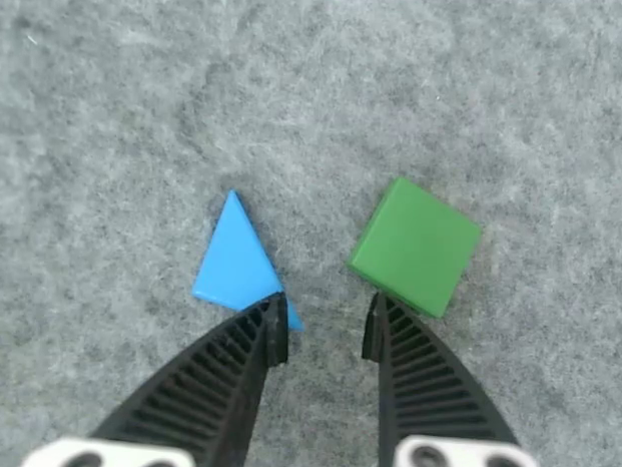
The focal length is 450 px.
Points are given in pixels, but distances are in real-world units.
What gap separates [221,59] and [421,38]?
77 millimetres

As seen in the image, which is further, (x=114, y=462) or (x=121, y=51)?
(x=121, y=51)

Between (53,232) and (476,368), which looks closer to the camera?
(53,232)

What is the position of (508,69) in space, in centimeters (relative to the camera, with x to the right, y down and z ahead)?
(7.9, -6.6, 18.1)

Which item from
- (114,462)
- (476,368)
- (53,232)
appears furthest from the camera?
(476,368)

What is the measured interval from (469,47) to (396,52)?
32 mm

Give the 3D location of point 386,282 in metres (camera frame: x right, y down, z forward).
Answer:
(0.024, 0.016, 0.146)

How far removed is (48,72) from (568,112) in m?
0.191

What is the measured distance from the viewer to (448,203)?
166 mm

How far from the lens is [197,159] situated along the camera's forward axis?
0.147 m

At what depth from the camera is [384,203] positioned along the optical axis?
0.495 ft

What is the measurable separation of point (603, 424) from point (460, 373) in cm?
11.4

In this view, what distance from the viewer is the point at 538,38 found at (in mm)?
187

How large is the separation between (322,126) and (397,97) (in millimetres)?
32

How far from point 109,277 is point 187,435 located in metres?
0.070

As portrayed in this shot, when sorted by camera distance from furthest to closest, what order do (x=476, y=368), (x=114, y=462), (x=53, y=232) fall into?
(x=476, y=368)
(x=53, y=232)
(x=114, y=462)

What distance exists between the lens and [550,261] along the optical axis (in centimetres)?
17.3

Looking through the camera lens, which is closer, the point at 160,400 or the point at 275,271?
the point at 160,400

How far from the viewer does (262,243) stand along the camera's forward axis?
14.8cm

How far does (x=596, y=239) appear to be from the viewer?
0.179m

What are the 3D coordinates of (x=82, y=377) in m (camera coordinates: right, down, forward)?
(-0.065, 0.041, 0.131)

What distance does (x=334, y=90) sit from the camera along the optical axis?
0.161 metres

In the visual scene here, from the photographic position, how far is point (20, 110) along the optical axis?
13.7cm
